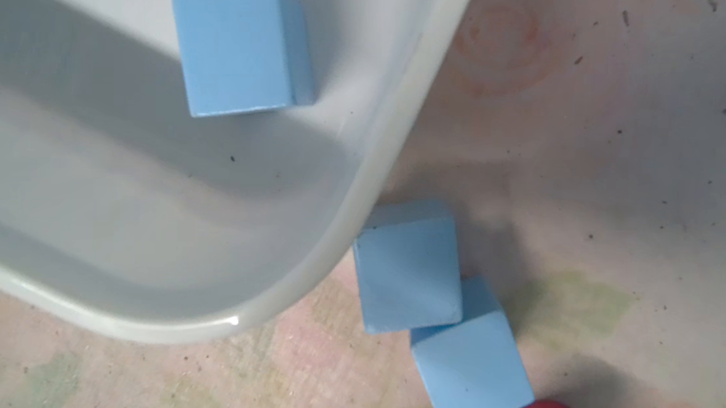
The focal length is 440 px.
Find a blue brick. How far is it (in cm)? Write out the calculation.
Location: (467, 357)
Endpoints: (419, 372), (513, 337)
Apparent size = √((513 - 419)² + (372 - 337)²) = 100 px
Real size ≈ 2.9 cm
Distance from the camera = focal length × real size / apparent size = 440 × 2.9 / 100 = 12.8 cm
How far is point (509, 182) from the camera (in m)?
0.15
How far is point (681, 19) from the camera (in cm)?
14.1
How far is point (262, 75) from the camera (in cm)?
11.9
